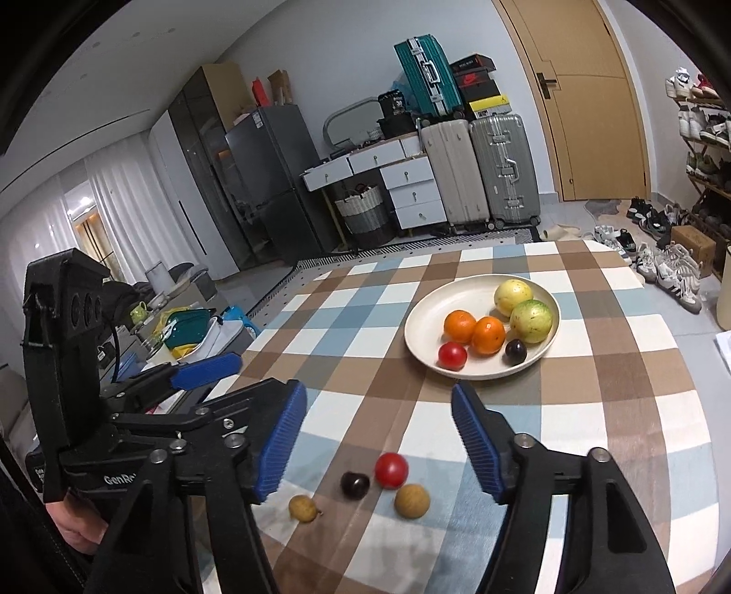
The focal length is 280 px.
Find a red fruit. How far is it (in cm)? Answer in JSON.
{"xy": [392, 467], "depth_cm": 20.4}
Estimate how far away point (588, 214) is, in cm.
143.3
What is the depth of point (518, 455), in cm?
6.9
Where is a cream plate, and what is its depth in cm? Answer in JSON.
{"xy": [470, 294], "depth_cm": 39.3}
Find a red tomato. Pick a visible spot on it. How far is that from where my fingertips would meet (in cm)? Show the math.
Where the fingertips would meet: at (380, 394), depth: about 12.9 cm
Red tomato: at (452, 355), depth: about 28.4 cm
Forward = object depth - fingertip depth = 28.4 - 12.9 = 15.5 cm
Right of the fingertips: about 7.7 cm
Down from the fingertips: about 0.4 cm
Straight-line distance = sqrt(forward^2 + right^2 + down^2) = sqrt(15.5^2 + 7.7^2 + 0.4^2) = 17.3 cm
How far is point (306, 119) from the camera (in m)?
1.977
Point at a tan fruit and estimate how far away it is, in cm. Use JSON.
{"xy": [412, 502], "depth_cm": 17.5}
